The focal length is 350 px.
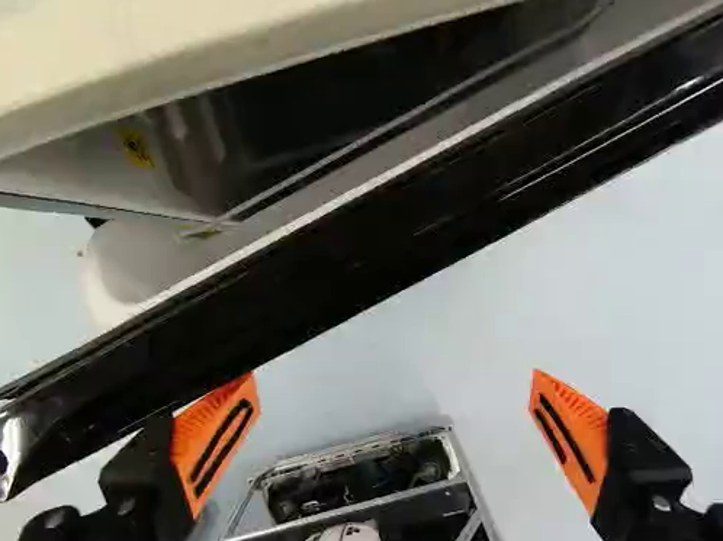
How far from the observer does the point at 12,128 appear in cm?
13.7

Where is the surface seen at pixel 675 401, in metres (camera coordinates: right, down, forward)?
(0.946, 0.390, 0.922)

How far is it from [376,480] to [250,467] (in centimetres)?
36.5

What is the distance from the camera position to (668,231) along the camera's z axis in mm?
902

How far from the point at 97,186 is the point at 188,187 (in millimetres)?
111

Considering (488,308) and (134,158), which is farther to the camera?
(488,308)

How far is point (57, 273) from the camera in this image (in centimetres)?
95.8

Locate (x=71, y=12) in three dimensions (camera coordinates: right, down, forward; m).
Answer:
(-0.094, -0.084, 0.126)

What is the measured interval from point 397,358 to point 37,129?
34.44 inches

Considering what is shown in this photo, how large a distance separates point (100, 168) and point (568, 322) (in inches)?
40.67

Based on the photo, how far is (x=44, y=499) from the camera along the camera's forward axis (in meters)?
0.983

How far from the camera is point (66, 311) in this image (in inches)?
37.86

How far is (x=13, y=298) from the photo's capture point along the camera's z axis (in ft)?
3.176

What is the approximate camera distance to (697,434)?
36.42 inches

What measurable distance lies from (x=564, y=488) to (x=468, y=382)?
0.459m

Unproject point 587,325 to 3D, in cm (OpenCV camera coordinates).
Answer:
(64.1, 15.6, 92.0)

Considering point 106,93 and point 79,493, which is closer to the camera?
point 106,93

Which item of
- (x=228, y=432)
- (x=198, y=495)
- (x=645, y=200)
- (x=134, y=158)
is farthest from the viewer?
(x=645, y=200)

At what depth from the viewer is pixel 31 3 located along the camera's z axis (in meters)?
0.127

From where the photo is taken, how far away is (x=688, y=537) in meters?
0.085

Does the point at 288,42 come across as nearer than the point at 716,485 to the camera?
Yes

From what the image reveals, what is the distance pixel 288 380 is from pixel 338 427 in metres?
0.195

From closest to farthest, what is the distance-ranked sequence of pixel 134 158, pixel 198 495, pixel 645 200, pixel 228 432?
pixel 198 495 → pixel 228 432 → pixel 134 158 → pixel 645 200
